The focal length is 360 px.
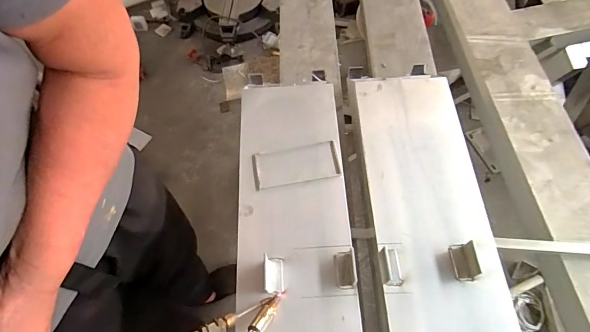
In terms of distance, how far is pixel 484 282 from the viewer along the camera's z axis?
438mm

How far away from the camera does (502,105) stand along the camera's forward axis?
66.1 cm

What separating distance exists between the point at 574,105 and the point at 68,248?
1.234 metres

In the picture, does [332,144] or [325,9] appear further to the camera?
[325,9]

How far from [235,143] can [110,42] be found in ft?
3.739

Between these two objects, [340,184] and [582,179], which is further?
[582,179]

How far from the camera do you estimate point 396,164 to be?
1.682 ft

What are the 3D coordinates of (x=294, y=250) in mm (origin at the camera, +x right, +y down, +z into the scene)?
(-1, 112, 468)

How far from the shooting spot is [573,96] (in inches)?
39.64

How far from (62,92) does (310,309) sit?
346 millimetres

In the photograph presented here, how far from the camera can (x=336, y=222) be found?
18.85 inches

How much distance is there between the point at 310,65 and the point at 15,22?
0.549 m

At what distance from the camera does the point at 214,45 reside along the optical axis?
1.666 metres

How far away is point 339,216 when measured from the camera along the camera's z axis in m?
0.482

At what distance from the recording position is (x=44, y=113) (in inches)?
11.59

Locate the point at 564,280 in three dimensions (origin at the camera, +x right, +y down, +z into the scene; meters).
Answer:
(0.807, 0.344, 1.067)

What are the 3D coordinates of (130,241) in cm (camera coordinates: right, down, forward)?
(-23.6, 10.8, 51.2)

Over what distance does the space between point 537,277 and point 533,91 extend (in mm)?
720

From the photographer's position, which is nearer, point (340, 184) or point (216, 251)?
point (340, 184)

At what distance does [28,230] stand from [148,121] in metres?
1.337

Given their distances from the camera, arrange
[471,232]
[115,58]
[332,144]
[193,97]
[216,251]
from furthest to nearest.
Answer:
[193,97] → [216,251] → [332,144] → [471,232] → [115,58]

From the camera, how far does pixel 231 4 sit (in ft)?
5.482

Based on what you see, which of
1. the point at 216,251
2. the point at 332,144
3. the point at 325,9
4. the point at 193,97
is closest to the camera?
the point at 332,144
